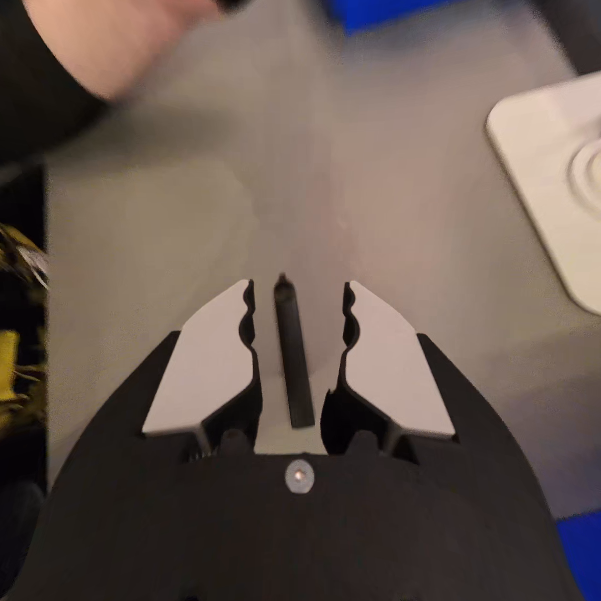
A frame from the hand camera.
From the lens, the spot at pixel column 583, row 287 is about 8 in away.
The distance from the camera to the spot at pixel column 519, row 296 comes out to 9 in.
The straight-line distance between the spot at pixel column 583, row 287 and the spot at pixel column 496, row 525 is 10 in.
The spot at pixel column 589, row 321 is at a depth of 8 in.
